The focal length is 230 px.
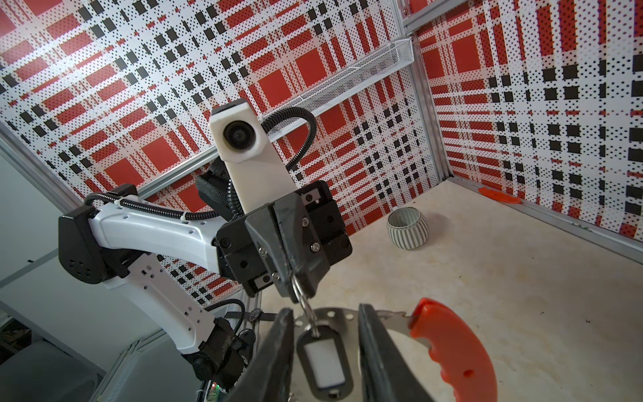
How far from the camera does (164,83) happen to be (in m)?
0.58

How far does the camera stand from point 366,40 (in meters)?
0.64

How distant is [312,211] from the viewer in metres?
0.20

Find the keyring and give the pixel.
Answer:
[327,364]

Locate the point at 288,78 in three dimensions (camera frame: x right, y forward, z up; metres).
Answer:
(-0.102, 0.636, 0.311)

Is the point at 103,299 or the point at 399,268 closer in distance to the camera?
the point at 399,268

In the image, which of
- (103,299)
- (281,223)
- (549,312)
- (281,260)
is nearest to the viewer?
(281,260)

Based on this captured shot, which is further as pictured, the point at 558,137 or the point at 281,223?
the point at 558,137

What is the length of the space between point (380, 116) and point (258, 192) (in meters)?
0.62

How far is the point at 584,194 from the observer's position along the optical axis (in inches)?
17.71

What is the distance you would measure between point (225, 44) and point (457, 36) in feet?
1.87

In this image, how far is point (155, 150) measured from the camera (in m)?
0.63

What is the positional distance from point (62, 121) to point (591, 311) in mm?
1132

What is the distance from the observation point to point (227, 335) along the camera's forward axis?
1.526 feet

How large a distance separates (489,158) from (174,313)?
811mm

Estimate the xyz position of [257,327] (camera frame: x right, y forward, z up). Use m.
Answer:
(-0.186, 0.617, -0.336)

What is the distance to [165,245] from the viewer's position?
12.33 inches

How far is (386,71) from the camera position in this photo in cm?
61.0
